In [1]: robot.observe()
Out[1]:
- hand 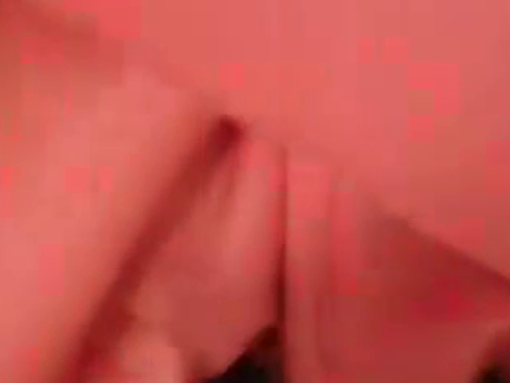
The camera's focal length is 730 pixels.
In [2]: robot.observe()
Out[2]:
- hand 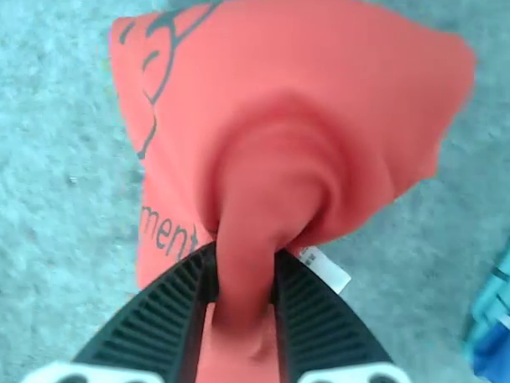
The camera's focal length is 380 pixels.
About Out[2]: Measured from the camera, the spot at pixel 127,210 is 223 mm away.
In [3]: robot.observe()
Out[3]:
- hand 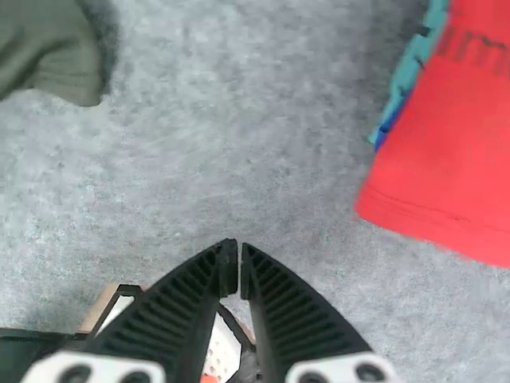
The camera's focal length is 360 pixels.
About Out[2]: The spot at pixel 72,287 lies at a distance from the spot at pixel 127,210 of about 64 mm.
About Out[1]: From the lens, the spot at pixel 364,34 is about 96 mm away.
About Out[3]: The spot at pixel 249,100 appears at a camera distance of 197 mm.
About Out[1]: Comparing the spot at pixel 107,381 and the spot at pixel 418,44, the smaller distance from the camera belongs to the spot at pixel 418,44.
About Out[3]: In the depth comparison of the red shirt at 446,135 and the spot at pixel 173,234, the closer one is the red shirt at 446,135.
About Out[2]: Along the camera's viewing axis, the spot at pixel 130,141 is 212 mm out.
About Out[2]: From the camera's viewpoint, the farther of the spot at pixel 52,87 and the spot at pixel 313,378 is the spot at pixel 52,87.
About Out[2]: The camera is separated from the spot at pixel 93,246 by 231 mm.
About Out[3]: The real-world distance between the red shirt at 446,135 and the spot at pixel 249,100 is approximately 99 mm.
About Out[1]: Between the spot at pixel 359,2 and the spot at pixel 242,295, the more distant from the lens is the spot at pixel 242,295.
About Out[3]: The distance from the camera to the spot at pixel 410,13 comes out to 176 mm.
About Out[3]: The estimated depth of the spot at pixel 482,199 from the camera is 166 mm.
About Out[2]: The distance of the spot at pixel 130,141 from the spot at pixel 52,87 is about 48 mm.
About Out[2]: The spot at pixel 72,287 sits 239 mm from the camera.
